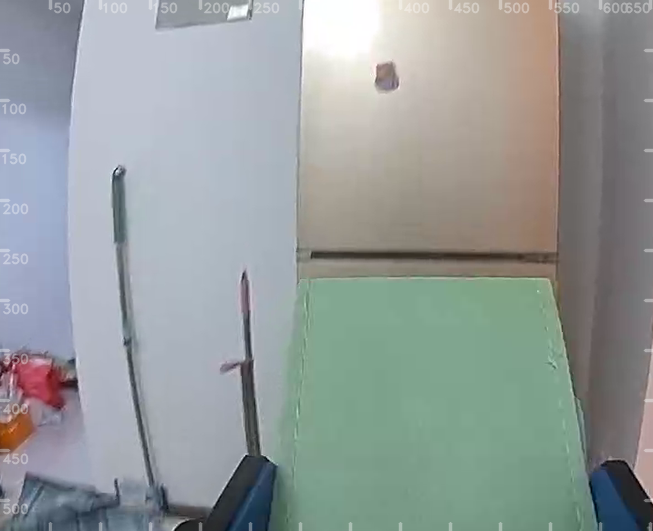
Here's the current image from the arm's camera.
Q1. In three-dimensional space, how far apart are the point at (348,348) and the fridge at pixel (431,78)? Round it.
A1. 1.0 meters

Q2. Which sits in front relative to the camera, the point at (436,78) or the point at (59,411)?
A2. The point at (436,78)

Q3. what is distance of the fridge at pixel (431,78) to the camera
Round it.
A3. 1.1 meters

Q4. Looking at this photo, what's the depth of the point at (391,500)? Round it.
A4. 0.1 meters

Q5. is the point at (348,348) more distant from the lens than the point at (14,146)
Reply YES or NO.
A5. NO

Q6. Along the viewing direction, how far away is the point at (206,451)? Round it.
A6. 1.8 meters

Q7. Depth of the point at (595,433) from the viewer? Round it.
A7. 1.4 meters

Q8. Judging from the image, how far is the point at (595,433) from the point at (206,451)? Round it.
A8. 1.3 meters

